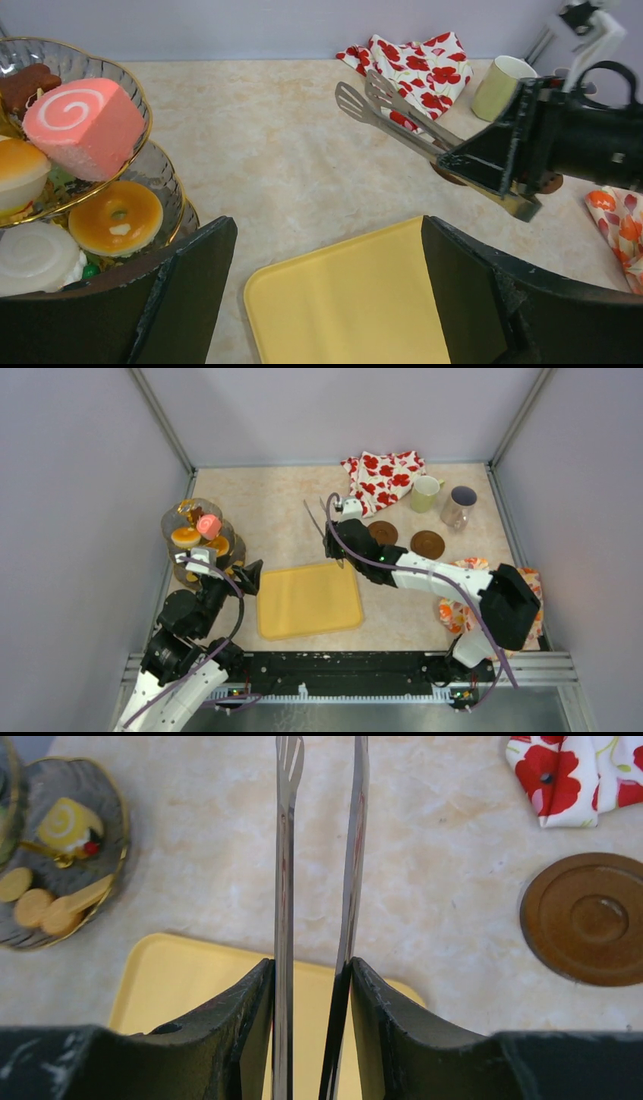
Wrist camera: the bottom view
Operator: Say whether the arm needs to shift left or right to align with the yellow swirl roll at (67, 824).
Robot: Left
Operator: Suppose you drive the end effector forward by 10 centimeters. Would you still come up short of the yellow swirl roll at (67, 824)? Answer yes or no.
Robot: Yes
